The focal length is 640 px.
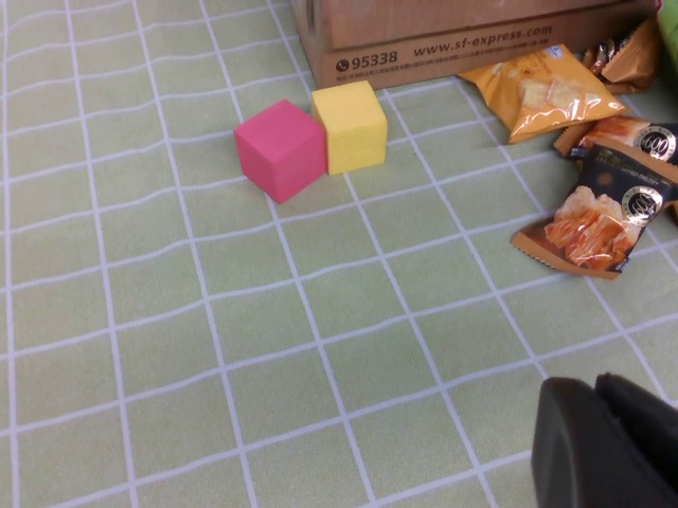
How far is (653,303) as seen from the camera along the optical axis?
0.339 m

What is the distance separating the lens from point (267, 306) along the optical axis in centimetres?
33.9

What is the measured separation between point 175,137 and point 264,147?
3.48 inches

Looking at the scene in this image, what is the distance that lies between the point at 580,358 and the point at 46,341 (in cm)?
26.9

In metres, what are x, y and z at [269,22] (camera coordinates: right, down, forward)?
(-0.050, -0.182, 0.487)

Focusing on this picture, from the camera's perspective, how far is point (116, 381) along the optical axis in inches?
12.38

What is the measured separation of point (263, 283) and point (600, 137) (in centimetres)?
21.5

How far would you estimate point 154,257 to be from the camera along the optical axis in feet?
1.173

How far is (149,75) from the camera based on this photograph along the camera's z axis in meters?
0.451

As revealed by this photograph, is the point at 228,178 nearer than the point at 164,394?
No

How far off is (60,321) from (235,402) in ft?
0.345

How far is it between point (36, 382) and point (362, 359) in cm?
16.0

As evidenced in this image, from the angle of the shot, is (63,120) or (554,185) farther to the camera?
(63,120)

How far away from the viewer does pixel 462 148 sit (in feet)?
1.333

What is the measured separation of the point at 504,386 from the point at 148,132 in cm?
27.1

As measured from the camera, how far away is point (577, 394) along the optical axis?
102 millimetres

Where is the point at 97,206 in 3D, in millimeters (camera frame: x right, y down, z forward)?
(-140, -33, 380)

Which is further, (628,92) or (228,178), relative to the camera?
(628,92)

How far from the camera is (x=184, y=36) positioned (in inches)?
18.80

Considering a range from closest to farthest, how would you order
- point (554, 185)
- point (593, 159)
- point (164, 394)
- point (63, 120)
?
point (164, 394)
point (593, 159)
point (554, 185)
point (63, 120)

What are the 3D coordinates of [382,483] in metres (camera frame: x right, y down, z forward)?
(0.021, 0.098, 0.285)

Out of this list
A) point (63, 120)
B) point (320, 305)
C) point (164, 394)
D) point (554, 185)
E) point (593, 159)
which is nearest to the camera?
point (164, 394)

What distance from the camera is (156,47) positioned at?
0.470 metres
